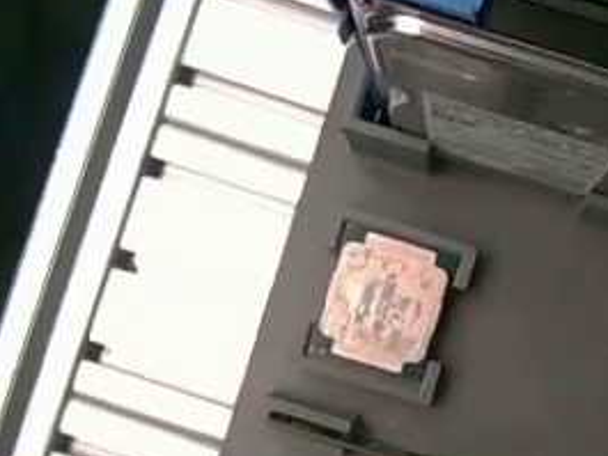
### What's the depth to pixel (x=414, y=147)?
Pixel (x=414, y=147) sits about 332 millimeters away.

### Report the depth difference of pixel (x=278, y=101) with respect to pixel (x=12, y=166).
Around -865 millimeters, I think.

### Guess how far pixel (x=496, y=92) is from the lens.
I'd estimate 247 millimeters.

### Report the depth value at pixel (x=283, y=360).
367 millimeters, roughly.

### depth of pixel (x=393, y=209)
It's roughly 366 millimeters from the lens.

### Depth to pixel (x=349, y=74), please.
378 millimeters from the camera.

